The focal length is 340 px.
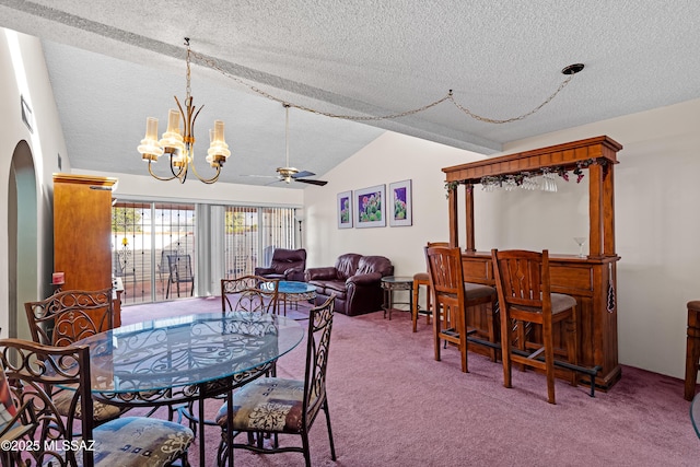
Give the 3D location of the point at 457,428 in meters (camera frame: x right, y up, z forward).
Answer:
(0.69, -1.25, 2.18)

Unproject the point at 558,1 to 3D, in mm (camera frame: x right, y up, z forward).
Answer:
(1039, 1157, 1702)

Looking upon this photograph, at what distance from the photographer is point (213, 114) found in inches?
183

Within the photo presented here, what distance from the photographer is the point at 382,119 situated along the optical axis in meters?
3.18

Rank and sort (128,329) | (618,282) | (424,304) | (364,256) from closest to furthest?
1. (128,329)
2. (618,282)
3. (424,304)
4. (364,256)

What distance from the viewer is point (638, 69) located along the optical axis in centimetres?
238

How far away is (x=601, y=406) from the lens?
2436mm

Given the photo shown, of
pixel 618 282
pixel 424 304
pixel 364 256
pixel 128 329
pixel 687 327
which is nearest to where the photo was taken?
pixel 128 329

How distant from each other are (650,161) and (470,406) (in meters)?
2.75

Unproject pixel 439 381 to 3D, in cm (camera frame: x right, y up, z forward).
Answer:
(75, -124, 287)

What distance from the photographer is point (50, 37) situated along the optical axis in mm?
1928

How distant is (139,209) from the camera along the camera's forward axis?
6.46 meters

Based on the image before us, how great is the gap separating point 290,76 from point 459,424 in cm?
268

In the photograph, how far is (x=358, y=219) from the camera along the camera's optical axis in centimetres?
657

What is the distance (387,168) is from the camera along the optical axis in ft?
19.5

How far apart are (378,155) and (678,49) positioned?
14.0 feet

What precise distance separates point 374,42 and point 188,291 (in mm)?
6401

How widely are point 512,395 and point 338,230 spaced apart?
494 cm

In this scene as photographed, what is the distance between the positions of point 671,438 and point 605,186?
186 cm

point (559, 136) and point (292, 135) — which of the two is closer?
point (559, 136)

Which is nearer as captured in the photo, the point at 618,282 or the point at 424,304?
the point at 618,282

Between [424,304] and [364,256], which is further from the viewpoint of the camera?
[364,256]

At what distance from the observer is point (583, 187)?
3.52 metres
